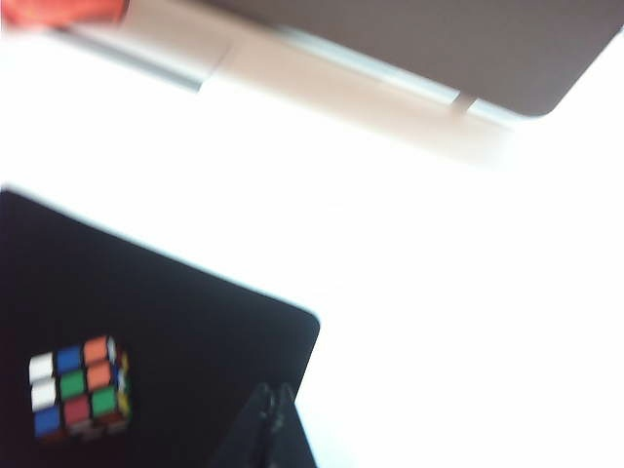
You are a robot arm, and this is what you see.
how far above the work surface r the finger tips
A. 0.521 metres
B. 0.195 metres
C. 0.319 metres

C

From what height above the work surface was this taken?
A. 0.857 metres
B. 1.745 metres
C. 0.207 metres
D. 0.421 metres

D

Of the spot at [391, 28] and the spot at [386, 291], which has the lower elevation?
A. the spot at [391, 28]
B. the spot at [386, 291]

B

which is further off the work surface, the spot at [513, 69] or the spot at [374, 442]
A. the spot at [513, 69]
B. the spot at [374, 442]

A

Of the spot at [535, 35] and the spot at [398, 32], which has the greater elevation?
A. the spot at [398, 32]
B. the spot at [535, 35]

B

